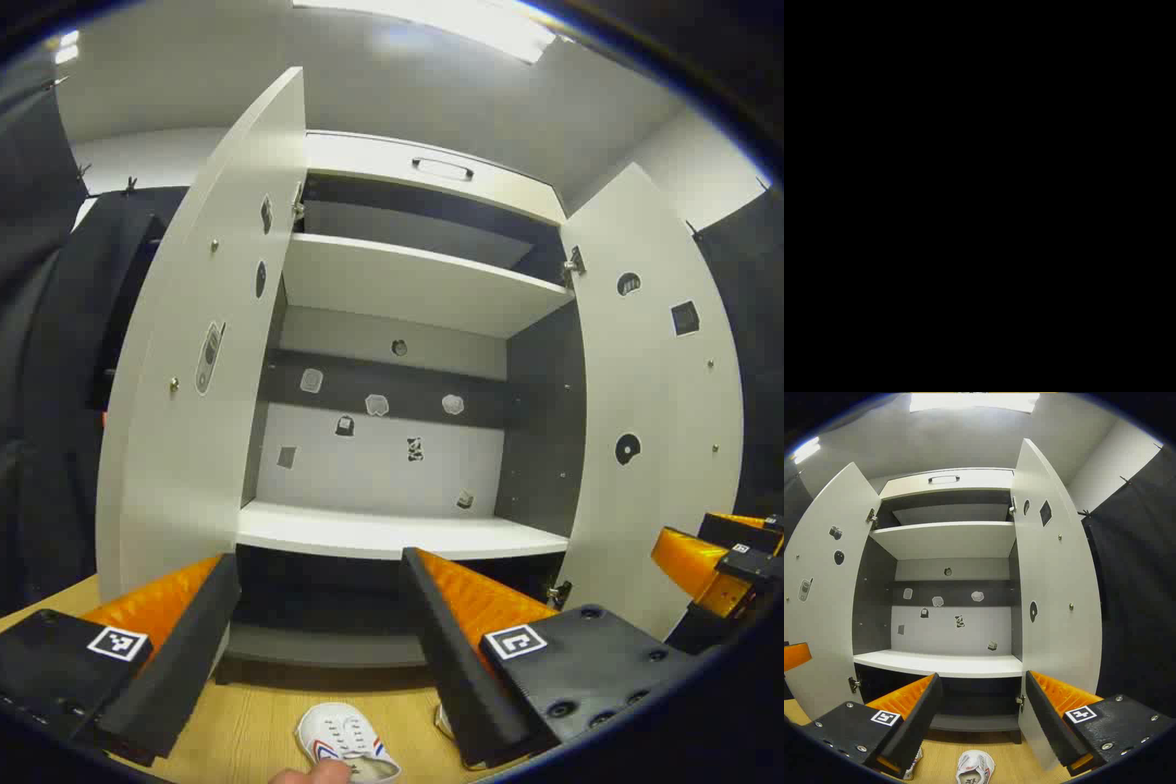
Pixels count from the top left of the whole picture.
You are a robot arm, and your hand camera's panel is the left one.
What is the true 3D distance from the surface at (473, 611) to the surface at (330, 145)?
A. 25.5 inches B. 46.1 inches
A
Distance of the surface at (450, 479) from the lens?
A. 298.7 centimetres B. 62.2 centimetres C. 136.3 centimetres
B
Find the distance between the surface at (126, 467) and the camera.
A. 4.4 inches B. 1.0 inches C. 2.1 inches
A
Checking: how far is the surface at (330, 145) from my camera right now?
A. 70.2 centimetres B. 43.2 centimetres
B
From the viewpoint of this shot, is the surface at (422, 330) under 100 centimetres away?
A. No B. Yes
B
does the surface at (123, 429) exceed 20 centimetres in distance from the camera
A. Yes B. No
B
